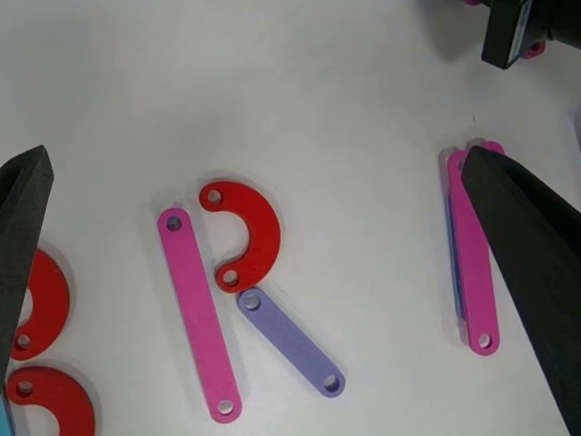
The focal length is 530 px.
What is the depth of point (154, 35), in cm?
33.5
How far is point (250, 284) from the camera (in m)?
0.33
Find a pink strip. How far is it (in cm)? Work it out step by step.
Pixel: (176, 224)
Edge pixels: (170, 209), (229, 422)
Size in the image = sqrt((229 - 170)^2 + (422 - 209)^2) = 221 px
Actual size: about 13.1 cm
Depth = focal length * actual size / size in the image = 530 * 13.1 / 221 = 31.4 cm
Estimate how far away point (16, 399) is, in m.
0.30
